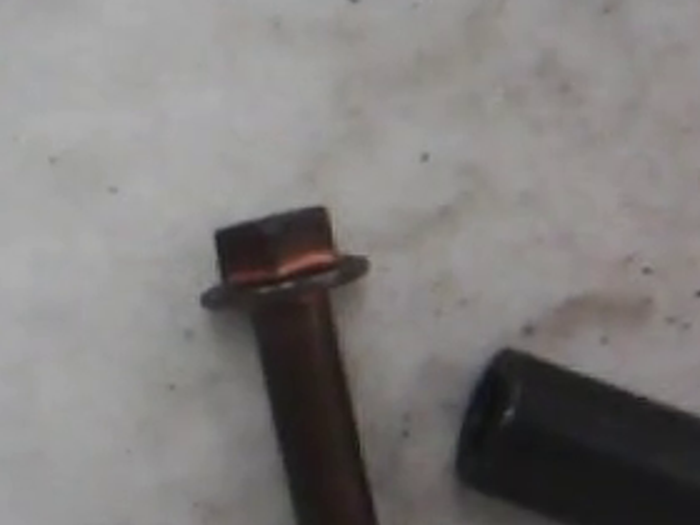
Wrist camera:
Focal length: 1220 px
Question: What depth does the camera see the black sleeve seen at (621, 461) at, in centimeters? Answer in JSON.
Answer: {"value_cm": 14.7}

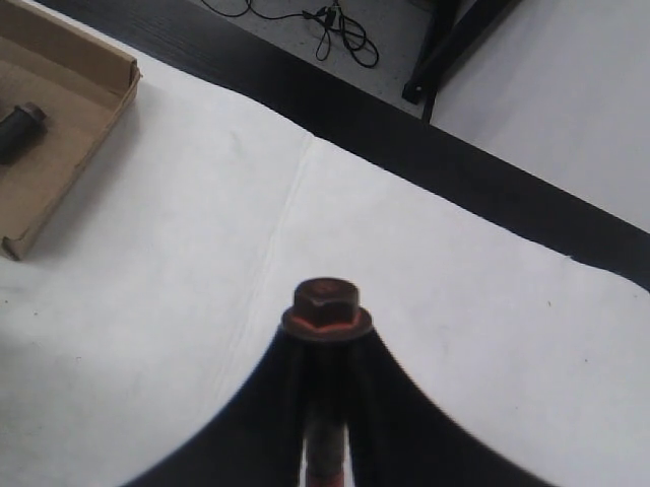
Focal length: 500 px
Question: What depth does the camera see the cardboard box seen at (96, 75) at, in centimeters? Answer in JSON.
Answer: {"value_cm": 36.6}

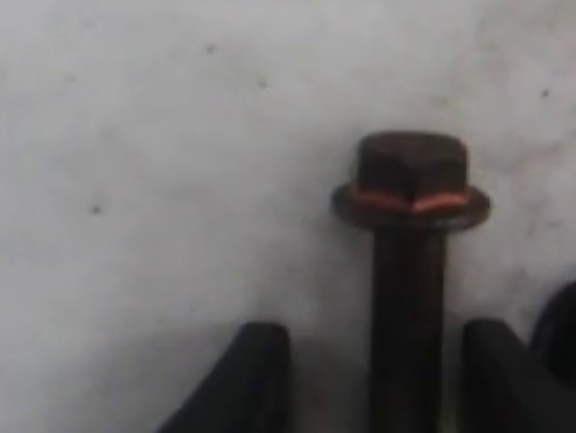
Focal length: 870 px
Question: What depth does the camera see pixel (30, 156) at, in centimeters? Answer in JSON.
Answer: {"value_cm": 11.4}

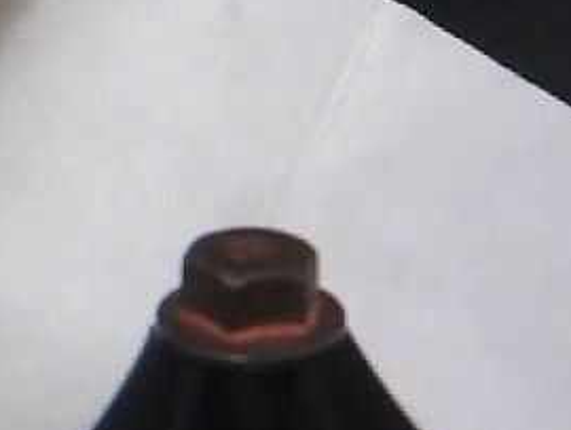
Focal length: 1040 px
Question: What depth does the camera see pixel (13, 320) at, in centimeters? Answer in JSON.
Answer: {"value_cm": 34.3}

